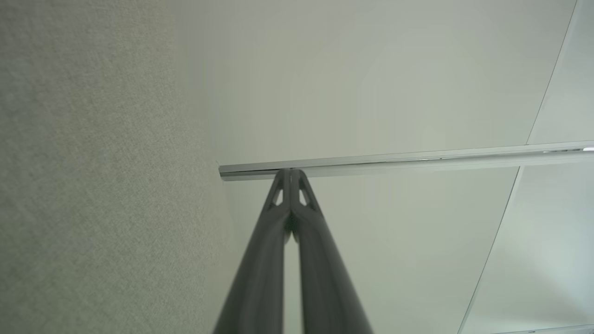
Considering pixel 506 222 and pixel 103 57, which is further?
pixel 506 222

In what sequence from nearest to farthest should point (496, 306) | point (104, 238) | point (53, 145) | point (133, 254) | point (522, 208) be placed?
point (53, 145)
point (104, 238)
point (133, 254)
point (522, 208)
point (496, 306)

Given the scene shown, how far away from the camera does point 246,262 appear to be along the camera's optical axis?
0.203 ft

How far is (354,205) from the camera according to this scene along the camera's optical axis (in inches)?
30.50

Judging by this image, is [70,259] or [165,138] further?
[165,138]

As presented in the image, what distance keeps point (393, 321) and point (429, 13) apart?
118.5 centimetres

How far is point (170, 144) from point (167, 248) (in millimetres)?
116

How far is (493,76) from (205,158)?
0.772m

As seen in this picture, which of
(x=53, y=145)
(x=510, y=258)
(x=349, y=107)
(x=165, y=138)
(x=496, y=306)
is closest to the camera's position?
(x=53, y=145)

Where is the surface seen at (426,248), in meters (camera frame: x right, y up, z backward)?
(0.476, -0.324, -0.812)

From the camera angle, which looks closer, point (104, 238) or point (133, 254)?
point (104, 238)

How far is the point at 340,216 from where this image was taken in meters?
0.796

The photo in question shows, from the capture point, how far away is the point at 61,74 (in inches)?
5.71

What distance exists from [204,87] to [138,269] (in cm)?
55.1

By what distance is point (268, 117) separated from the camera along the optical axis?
26.67 inches

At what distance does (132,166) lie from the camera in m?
0.202

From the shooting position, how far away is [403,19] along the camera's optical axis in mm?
561

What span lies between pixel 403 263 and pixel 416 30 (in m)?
0.779

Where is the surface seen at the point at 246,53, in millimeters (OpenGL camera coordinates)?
(-133, 286, -606)

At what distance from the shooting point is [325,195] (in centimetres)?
77.4

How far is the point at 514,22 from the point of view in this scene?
548 mm

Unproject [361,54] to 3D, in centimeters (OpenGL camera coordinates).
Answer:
(17.5, 28.2, -59.9)

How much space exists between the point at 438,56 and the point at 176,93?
644mm
